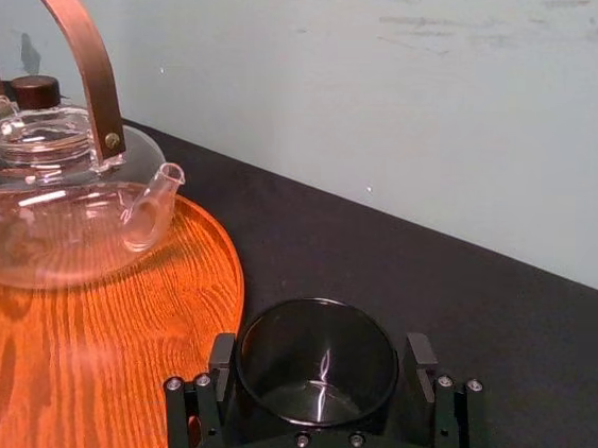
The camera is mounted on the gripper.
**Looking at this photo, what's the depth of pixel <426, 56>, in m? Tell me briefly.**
Maybe 0.319 m.

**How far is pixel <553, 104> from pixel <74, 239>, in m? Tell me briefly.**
Just about 0.327 m.

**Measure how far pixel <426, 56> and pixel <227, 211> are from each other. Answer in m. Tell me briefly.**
My estimate is 0.212 m.

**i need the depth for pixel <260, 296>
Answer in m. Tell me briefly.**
About 0.287 m from the camera.

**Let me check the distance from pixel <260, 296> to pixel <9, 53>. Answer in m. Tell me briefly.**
They're about 0.776 m apart.

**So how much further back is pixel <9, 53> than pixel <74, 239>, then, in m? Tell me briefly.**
0.499 m farther.

